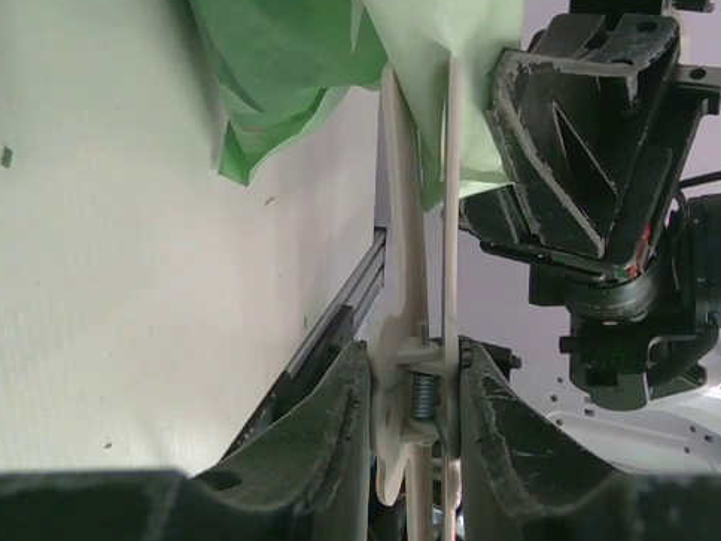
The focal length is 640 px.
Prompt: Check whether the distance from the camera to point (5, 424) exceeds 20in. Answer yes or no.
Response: no

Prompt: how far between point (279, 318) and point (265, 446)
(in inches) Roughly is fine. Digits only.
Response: 14

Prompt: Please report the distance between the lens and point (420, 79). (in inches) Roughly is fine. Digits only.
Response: 6

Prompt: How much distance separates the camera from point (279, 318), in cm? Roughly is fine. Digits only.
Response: 43

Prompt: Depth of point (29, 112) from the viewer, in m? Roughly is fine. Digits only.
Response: 0.19

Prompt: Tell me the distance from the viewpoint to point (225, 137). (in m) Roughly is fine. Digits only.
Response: 0.32

